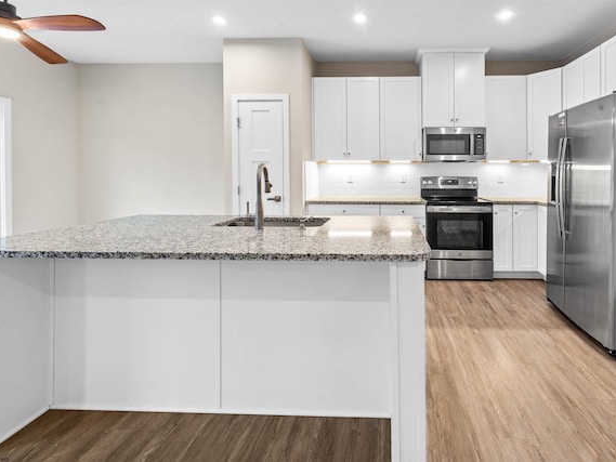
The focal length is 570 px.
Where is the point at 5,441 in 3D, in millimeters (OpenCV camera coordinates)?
(-1250, 874, 2347)

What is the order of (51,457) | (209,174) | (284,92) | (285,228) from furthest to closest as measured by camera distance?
1. (209,174)
2. (284,92)
3. (285,228)
4. (51,457)

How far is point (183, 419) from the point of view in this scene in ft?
8.30

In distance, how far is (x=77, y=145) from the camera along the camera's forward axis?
6772 millimetres

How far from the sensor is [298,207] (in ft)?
18.7

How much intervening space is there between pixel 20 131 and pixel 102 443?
4368 mm

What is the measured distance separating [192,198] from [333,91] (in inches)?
82.0

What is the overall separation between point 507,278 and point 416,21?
2.95 m

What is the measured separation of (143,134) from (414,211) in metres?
3.30

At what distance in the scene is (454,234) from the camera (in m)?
6.04

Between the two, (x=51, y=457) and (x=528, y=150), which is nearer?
(x=51, y=457)

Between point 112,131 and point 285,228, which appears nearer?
point 285,228

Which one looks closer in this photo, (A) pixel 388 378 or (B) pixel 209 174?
(A) pixel 388 378

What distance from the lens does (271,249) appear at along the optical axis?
2108mm

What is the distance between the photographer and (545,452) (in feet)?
7.45

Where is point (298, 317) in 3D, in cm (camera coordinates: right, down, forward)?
(-4, 38, 247)

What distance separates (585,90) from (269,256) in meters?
4.53

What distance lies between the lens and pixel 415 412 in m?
2.04

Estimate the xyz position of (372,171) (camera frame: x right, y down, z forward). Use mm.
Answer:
(770, -706, 6722)

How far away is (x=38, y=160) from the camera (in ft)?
19.8

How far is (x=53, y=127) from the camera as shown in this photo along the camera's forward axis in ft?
20.6

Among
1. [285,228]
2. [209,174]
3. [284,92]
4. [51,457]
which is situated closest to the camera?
[51,457]

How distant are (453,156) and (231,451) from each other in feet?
15.4
